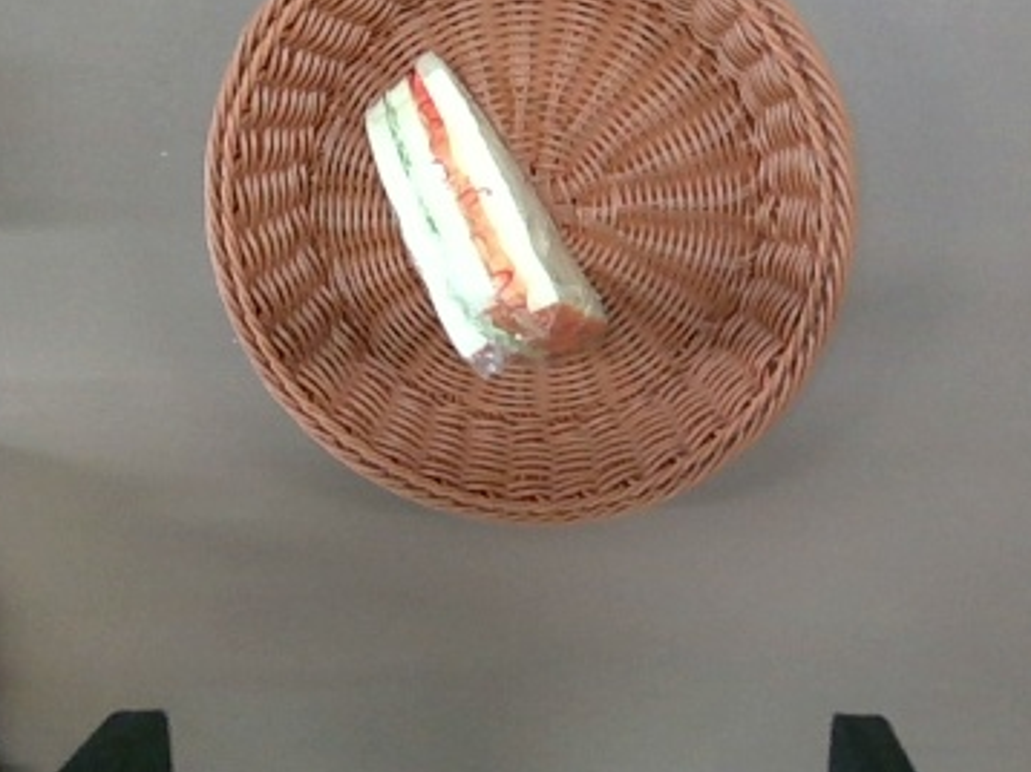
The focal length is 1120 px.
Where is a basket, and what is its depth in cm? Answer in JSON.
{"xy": [663, 99], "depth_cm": 52.9}
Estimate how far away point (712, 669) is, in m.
0.625
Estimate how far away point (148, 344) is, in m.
0.582
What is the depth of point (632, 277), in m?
0.554
